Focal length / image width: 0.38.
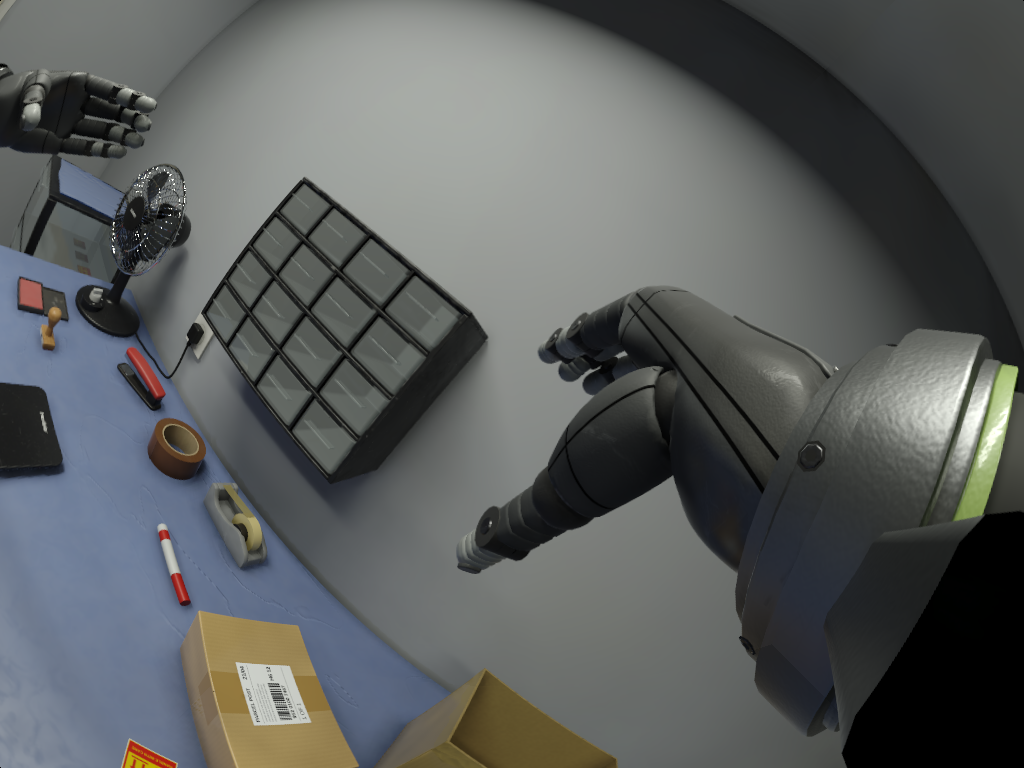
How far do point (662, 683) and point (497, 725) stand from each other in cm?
35.8

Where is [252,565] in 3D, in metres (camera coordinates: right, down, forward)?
(-0.443, 0.310, 0.503)

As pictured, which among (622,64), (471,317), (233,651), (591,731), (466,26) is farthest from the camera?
(466,26)

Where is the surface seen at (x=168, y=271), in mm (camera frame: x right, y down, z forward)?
(-927, -304, 715)

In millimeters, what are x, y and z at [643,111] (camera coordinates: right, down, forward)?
(282, -585, 649)

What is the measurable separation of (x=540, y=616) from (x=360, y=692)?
336 millimetres

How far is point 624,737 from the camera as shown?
1.797 ft

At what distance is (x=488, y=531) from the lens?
110 mm

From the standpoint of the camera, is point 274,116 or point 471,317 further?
point 274,116

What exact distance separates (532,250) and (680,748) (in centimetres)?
111.8

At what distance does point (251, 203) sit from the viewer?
703 mm

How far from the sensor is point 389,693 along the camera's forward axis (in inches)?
18.72

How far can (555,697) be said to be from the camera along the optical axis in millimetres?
570

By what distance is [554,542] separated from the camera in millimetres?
598

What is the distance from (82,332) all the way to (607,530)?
45.20 inches

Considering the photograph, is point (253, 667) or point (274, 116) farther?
point (274, 116)

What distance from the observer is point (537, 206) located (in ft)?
2.12

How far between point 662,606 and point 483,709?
35.4 centimetres

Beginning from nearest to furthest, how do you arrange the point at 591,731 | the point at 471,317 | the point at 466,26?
1. the point at 471,317
2. the point at 591,731
3. the point at 466,26

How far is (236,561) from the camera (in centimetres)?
47.4

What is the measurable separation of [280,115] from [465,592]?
1.22 metres

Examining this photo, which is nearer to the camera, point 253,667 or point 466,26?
point 253,667

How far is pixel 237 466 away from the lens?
2.139 ft
